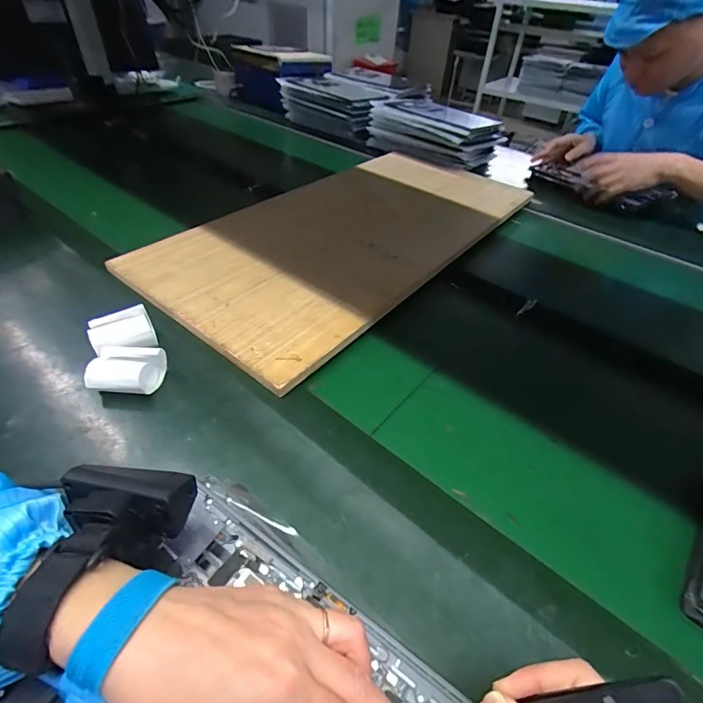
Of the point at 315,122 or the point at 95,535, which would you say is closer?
the point at 95,535

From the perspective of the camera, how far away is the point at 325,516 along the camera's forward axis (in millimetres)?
333

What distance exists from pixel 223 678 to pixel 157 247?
55.7 centimetres

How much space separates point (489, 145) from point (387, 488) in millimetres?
856

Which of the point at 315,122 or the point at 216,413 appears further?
the point at 315,122

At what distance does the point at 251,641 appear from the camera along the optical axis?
0.18 metres

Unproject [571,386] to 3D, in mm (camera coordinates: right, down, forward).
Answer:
(314, 50, 567)

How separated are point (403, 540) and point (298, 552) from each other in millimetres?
97

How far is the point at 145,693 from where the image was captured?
16.3 cm

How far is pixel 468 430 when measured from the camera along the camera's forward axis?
42.0cm

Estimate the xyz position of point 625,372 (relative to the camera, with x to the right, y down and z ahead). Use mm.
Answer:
(369, 28, 535)

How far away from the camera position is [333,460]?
365 mm

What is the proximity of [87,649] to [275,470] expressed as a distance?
0.20 meters

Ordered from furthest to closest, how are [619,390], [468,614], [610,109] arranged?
[610,109], [619,390], [468,614]

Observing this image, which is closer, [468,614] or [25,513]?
[25,513]

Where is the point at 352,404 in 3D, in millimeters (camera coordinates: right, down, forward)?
(1, 57, 423)

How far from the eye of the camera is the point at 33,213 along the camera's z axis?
65.2 centimetres

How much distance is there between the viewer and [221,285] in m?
0.52

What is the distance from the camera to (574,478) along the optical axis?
0.39 meters

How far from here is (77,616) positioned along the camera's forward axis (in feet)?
0.59

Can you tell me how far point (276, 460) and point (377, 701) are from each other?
20.7cm

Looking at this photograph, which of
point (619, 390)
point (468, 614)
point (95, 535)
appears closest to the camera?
point (95, 535)
